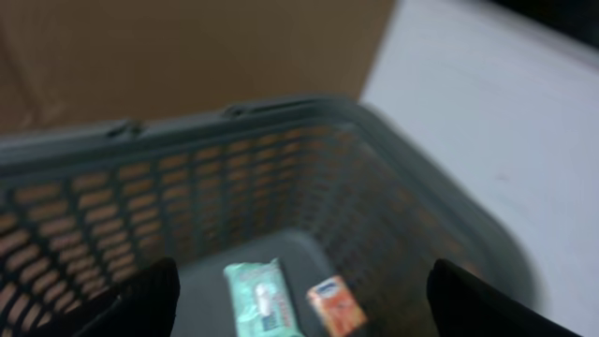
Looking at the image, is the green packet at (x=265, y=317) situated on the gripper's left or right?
Left.
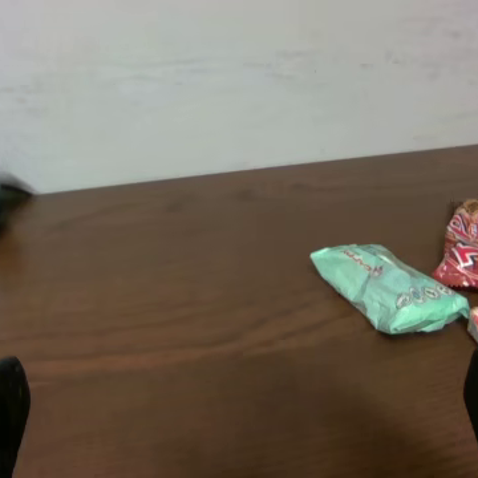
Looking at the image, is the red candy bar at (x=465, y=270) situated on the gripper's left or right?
Right.
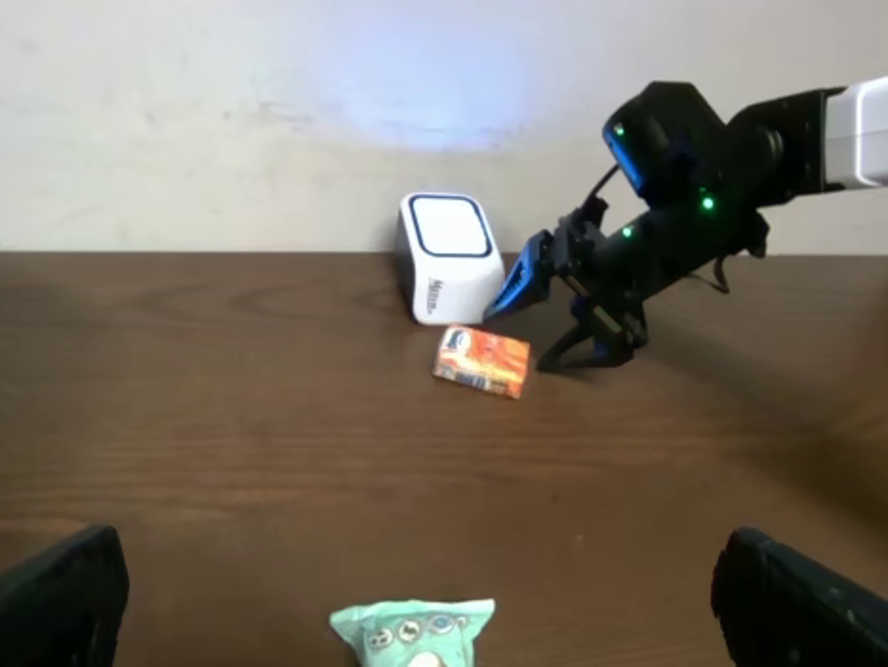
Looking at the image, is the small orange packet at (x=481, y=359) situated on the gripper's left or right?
Right.
